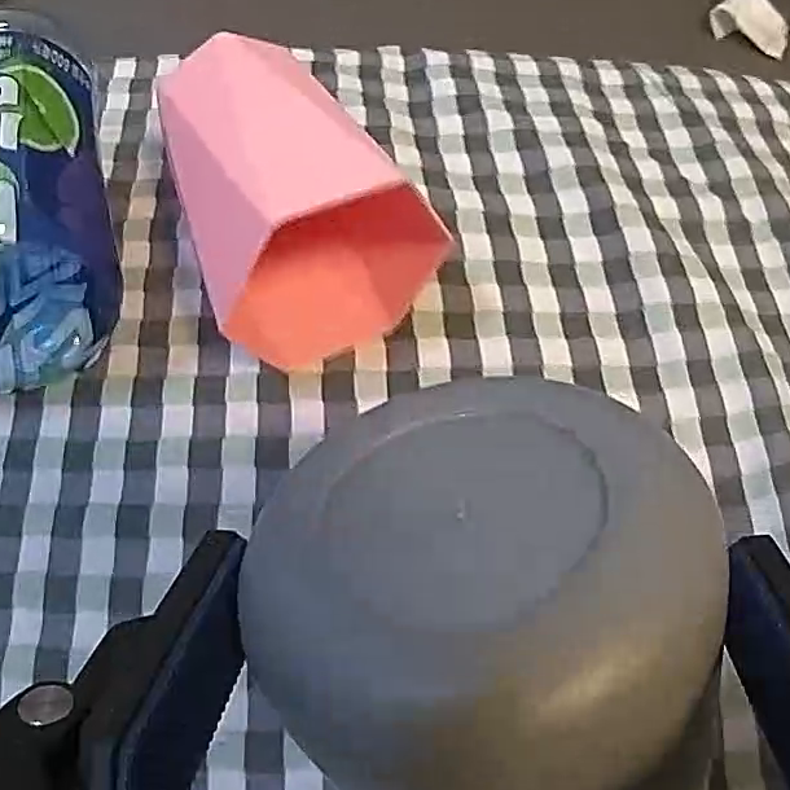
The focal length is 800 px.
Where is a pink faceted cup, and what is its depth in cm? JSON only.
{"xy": [295, 205], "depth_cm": 18.5}
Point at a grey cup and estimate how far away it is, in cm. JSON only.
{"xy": [478, 619], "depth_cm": 8.5}
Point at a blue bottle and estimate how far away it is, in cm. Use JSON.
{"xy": [4, 219], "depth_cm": 16.4}
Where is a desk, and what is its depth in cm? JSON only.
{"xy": [776, 258], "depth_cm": 28.3}
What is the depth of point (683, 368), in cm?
24.9
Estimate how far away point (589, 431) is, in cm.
10.8
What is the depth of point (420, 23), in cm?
67.7
